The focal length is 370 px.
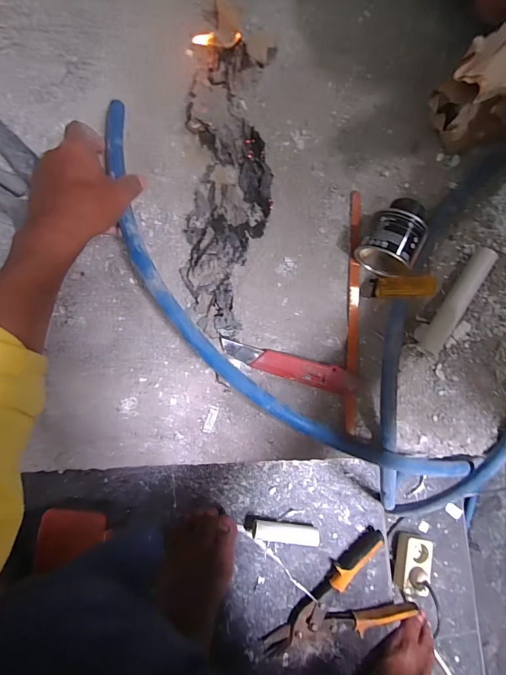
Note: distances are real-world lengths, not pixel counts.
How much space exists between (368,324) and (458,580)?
0.73m

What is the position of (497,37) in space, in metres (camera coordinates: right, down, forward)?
(0.243, -0.298, 0.365)

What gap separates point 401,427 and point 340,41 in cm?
50.3

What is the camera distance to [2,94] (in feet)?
1.39

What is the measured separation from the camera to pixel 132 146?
439 mm

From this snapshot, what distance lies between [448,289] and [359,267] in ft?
0.39

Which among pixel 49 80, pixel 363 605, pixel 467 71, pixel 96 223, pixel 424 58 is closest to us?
pixel 96 223

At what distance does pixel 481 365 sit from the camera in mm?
472

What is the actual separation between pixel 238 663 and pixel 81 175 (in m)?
0.68

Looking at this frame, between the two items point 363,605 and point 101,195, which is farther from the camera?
point 363,605

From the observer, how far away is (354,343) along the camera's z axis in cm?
45.1

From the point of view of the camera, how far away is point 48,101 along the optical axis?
0.43 meters

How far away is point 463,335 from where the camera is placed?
471 mm

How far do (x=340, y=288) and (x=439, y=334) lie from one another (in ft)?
0.44

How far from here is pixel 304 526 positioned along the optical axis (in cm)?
57.5

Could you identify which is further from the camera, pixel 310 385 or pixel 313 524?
pixel 313 524

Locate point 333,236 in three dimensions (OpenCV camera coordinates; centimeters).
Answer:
(10.1, -12.7, 46.2)

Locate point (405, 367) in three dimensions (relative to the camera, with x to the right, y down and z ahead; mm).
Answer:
(195, 39, 470)

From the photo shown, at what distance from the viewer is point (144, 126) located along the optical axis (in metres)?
0.44

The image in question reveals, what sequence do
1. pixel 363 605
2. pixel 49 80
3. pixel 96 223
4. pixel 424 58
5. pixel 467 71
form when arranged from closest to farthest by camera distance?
pixel 96 223 < pixel 467 71 < pixel 49 80 < pixel 424 58 < pixel 363 605

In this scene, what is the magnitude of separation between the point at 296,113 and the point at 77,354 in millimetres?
399

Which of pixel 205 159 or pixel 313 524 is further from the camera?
pixel 313 524

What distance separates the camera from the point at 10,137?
0.41m
